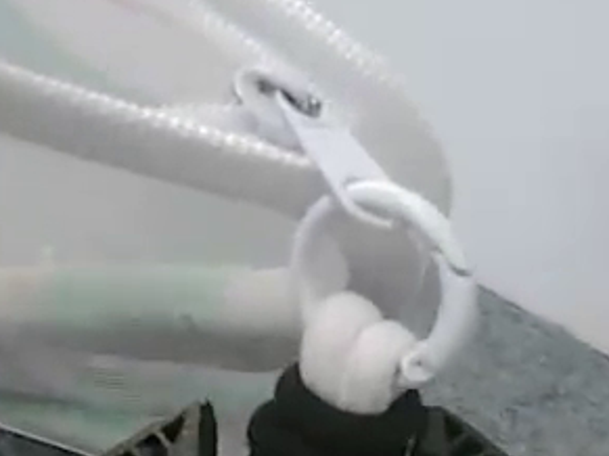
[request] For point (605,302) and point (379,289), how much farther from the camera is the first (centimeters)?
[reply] 31.6 cm
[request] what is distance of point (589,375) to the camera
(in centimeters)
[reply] 40.0 cm
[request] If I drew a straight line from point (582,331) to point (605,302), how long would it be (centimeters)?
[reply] 1.9 cm
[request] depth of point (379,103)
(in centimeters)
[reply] 13.4 cm
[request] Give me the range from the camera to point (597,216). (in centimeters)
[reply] 43.2 cm
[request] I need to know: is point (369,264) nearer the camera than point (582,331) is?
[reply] Yes
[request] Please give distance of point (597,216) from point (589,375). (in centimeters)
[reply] 7.6 cm
